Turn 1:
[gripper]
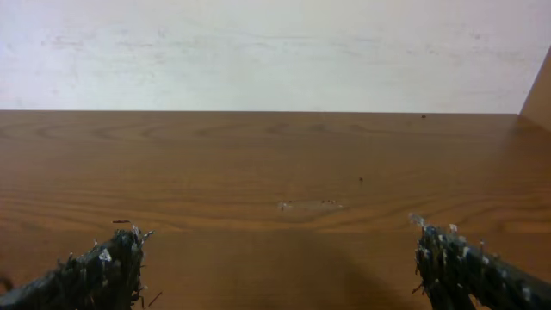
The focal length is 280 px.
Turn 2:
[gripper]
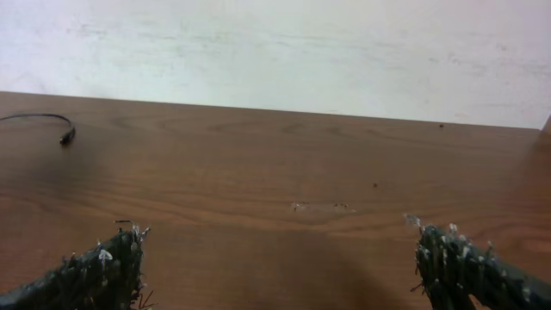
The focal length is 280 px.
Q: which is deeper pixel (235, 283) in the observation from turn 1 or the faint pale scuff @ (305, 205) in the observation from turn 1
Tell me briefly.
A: The faint pale scuff @ (305, 205) in the observation from turn 1, I'd say.
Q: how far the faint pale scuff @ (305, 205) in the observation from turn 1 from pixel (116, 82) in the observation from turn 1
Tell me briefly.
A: Estimated: 49.0 centimeters.
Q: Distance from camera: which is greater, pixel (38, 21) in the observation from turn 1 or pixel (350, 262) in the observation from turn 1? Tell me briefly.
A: Pixel (38, 21) in the observation from turn 1 is the farther one.
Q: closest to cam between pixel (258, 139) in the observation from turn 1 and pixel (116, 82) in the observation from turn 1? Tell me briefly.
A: Pixel (258, 139) in the observation from turn 1 is closer.
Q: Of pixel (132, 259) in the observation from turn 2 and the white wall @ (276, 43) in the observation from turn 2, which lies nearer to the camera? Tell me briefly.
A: pixel (132, 259) in the observation from turn 2
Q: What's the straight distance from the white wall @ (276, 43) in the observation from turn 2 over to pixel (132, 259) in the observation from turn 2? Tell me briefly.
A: Around 52.6 centimeters, point to point.
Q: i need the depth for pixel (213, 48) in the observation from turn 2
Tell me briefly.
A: The camera is 56.1 centimeters from pixel (213, 48) in the observation from turn 2.
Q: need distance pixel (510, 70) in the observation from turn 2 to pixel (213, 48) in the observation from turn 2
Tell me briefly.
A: I get 59.2 centimeters.
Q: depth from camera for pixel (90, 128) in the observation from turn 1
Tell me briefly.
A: 54.3 centimeters from the camera.
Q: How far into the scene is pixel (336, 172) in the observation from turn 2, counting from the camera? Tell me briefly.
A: About 42.8 centimeters from the camera.
